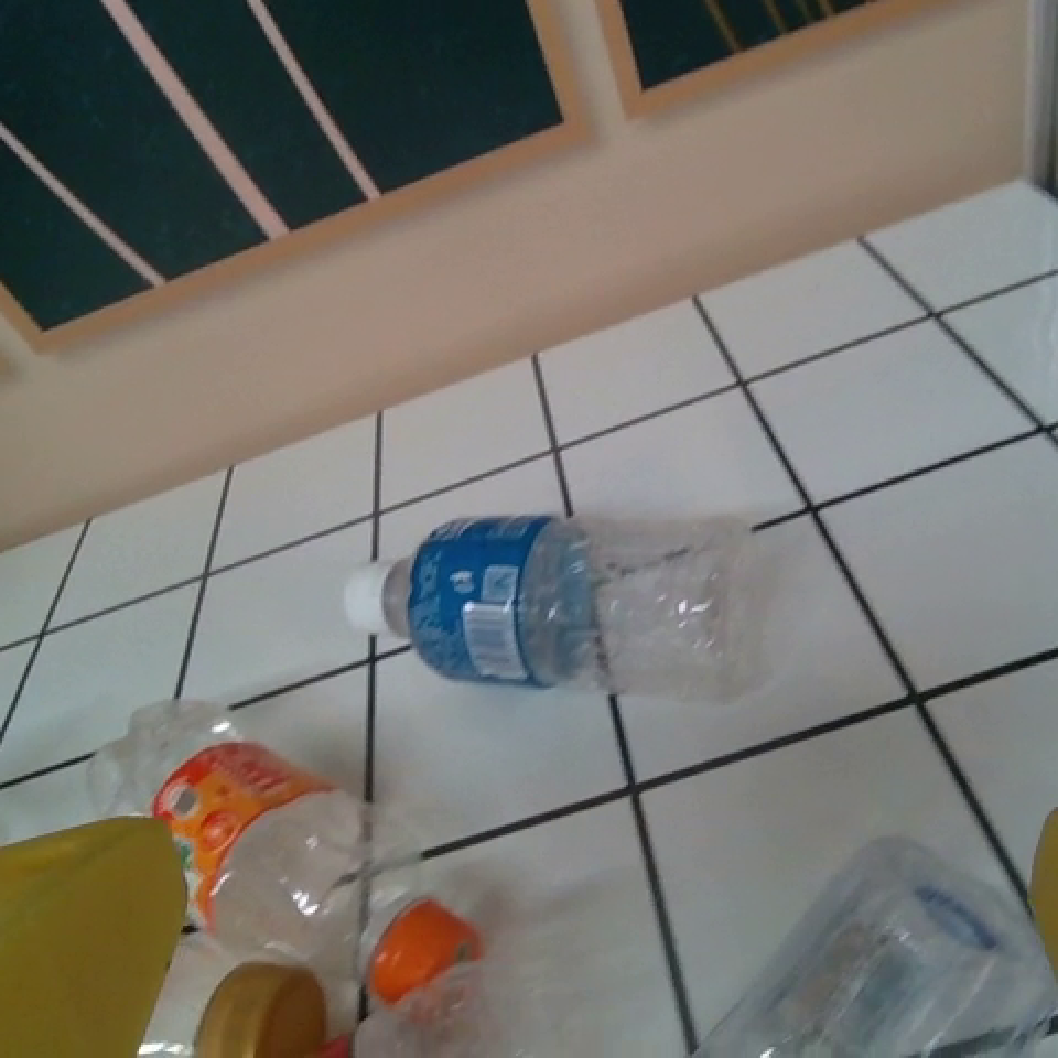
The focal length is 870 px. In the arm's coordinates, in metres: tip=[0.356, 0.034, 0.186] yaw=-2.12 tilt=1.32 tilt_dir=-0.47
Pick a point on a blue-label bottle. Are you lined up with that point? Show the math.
Blue-label bottle: pixel (565, 607)
Going straight down, the gripper lands: below the picture
Offset right in the picture ≈ -0.049 m
Offset up in the picture ≈ 0.161 m
Picture right, in the arm's axes = (cos(yaw), sin(yaw)) = (cos(-2.12), sin(-2.12)) = (-0.522, -0.853)
Picture up, in the arm's axes = (-sin(yaw), cos(yaw)) = (0.853, -0.522)
Move = offset right × picture right + offset up × picture up = -0.049 × (-0.522, -0.853) + 0.161 × (0.853, -0.522) = (0.163, -0.042) m
New position = tip + move = (0.356, 0.034) + (0.163, -0.042) = (0.519, -0.008) m
Distance to move = √(0.163² + (-0.042)²) = 0.168 m
Lined up (within 0.02 m)? 0.168 ≥ 0.02, so no
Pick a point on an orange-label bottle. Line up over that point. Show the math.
Orange-label bottle: pixel (239, 823)
Going straight down, the gripper lands: below the picture
Offset right in the picture ≈ -0.154 m
Offset up in the picture ≈ 0.096 m
Picture right, in the arm's axes = (cos(yaw), sin(yaw)) = (cos(-2.12), sin(-2.12)) = (-0.522, -0.853)
Picture up, in the arm's axes = (-sin(yaw), cos(yaw)) = (0.853, -0.522)
Move = offset right × picture right + offset up × picture up = -0.154 × (-0.522, -0.853) + 0.096 × (0.853, -0.522) = (0.162, 0.081) m
New position = tip + move = (0.356, 0.034) + (0.162, 0.081) = (0.518, 0.115) m
Distance to move = √(0.162² + 0.081²) = 0.181 m
Lined up to begin with (within 0.02 m)? 0.181 ≥ 0.02, so no
